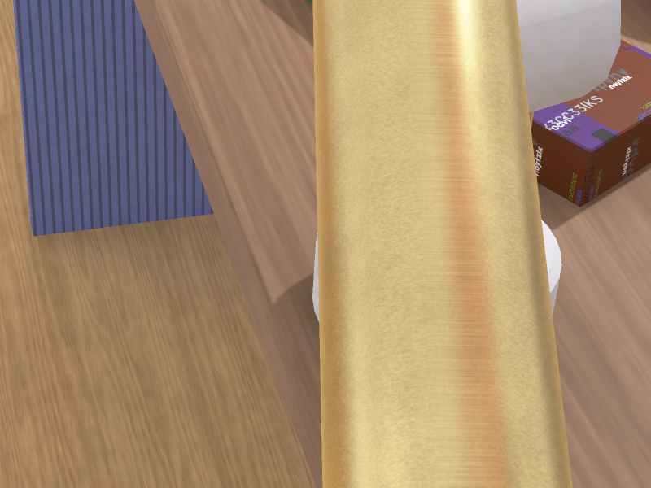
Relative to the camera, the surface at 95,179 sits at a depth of 1713 mm.
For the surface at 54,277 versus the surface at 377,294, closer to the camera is the surface at 377,294.
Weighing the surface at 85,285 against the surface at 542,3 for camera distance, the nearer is the surface at 542,3.
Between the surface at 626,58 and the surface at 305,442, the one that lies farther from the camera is the surface at 626,58.
